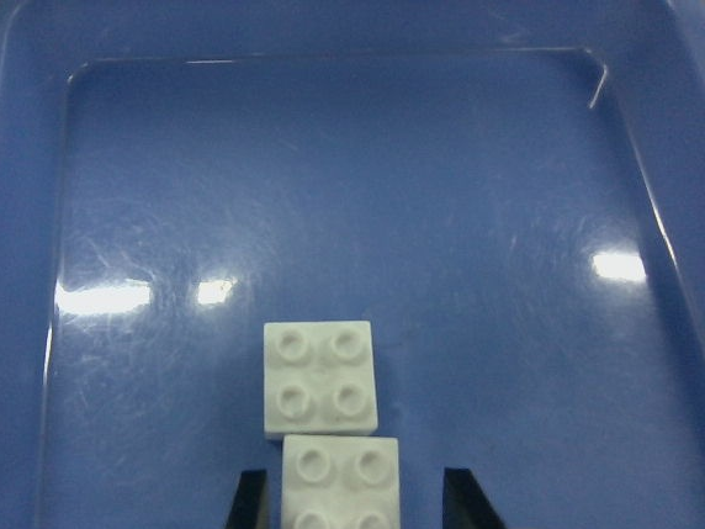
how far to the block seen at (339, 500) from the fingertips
1.0 cm, roughly.
